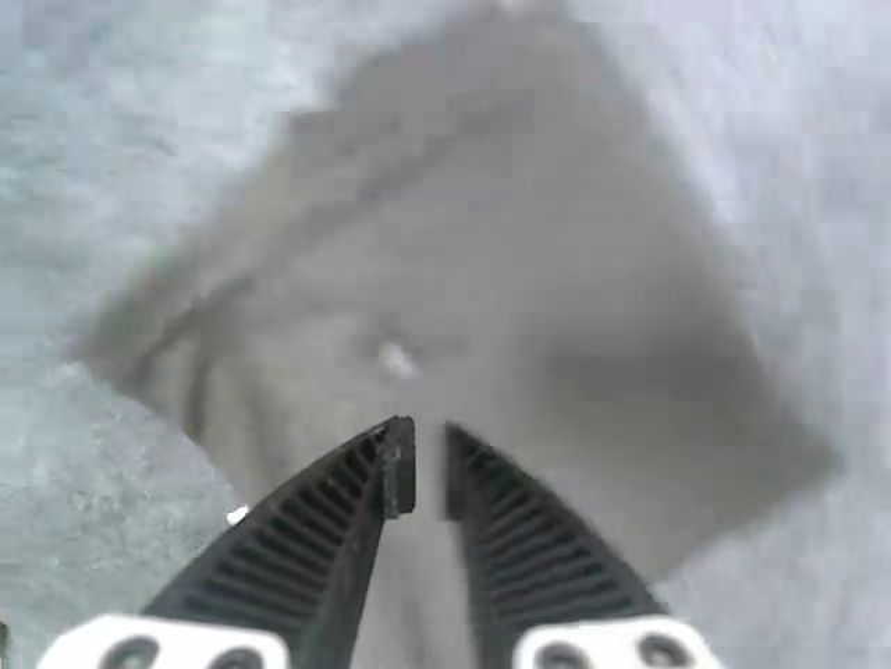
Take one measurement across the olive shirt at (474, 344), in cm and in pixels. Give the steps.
Actual size: about 17.0 cm
Edge pixels: (236, 491), (699, 206)
Size in pixels = sqrt((699 - 236)^2 + (491 - 206)^2) = 544 px
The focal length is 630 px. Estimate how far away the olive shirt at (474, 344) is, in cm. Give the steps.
Depth = focal length * actual size / size in pixels = 630 * 17.0 / 544 = 19.7 cm
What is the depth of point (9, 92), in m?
0.17
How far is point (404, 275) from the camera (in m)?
0.19
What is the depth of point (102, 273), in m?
0.19
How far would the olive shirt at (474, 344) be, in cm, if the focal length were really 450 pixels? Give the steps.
Depth = focal length * actual size / size in pixels = 450 * 17.0 / 544 = 14.1 cm
